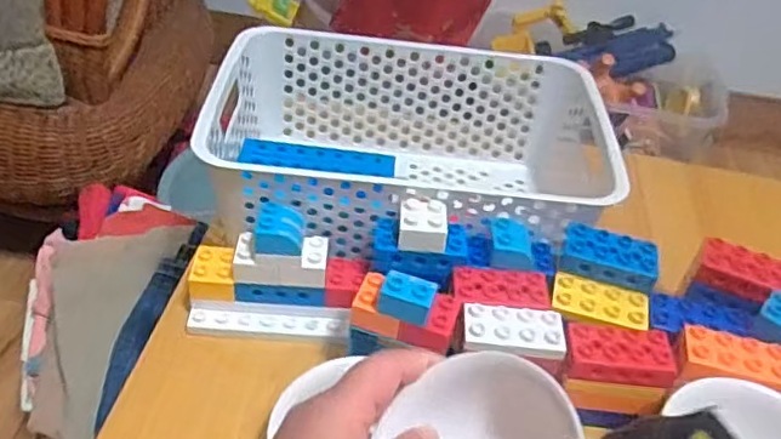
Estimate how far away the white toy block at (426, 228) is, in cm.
48.0
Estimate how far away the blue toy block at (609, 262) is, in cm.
48.5
